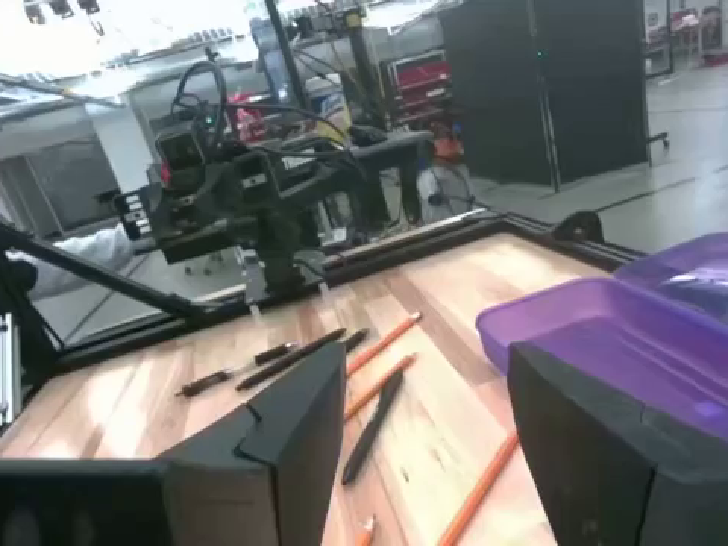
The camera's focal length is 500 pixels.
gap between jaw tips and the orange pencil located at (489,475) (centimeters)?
The fingertips are 24.8 centimeters from the orange pencil located at (489,475).
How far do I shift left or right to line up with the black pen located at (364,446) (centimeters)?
Something like 2.4 centimeters left.
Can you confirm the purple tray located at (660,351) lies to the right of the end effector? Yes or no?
Yes.
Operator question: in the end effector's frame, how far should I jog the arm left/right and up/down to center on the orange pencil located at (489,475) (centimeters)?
The alignment correction needed for the orange pencil located at (489,475) in the gripper's frame is 5.9 centimeters right and 17.9 centimeters down.
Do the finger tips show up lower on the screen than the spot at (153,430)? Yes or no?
No.
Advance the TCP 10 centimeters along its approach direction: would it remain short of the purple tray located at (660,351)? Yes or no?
Yes.
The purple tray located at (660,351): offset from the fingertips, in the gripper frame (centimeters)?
The TCP reaches the purple tray located at (660,351) after a tool-frame translation of 21.5 centimeters right, 14.1 centimeters down and 25.7 centimeters forward.
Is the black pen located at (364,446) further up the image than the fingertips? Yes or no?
No.
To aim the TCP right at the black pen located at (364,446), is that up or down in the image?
In the picture, down.
